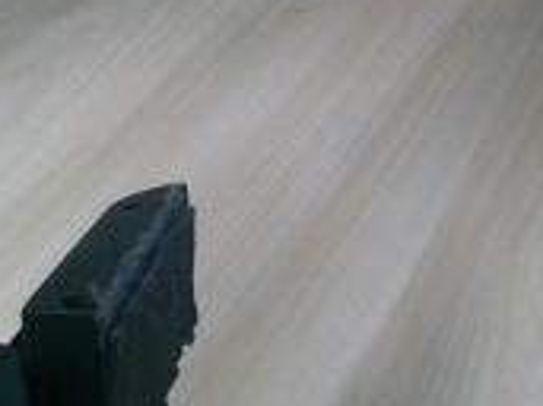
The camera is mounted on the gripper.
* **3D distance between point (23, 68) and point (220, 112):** 0.062m
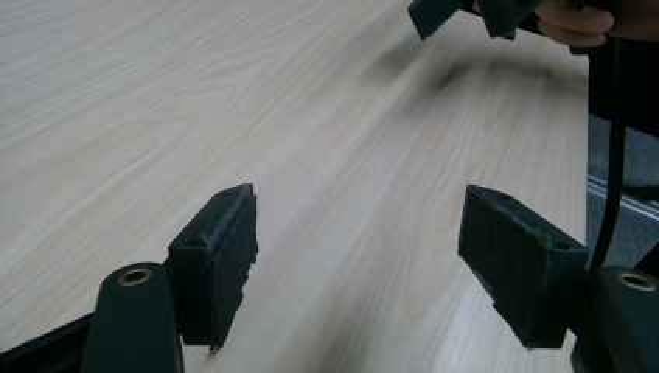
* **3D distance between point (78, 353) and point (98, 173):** 0.144m
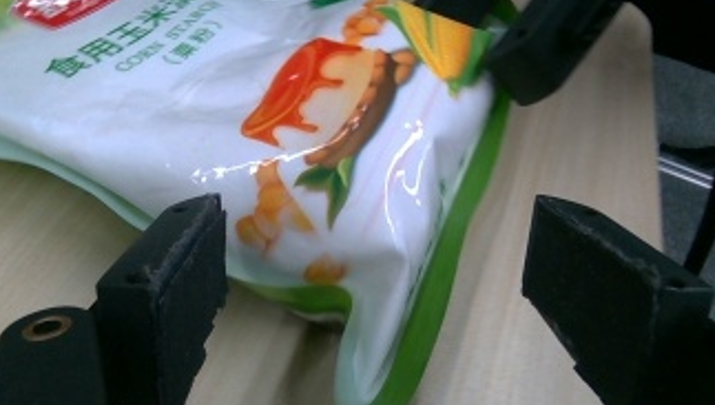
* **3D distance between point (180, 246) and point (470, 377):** 0.096m
